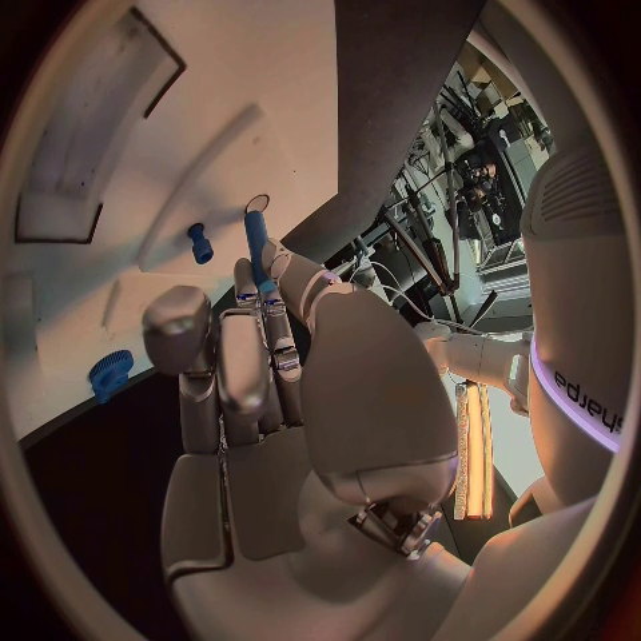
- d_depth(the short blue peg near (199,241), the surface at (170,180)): 1.4 inches
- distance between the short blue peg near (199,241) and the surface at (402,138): 10.0 inches
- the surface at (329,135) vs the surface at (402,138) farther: The surface at (402,138)
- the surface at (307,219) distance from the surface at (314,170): 3.6 inches
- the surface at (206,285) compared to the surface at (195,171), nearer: The surface at (195,171)
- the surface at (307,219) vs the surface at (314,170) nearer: The surface at (314,170)
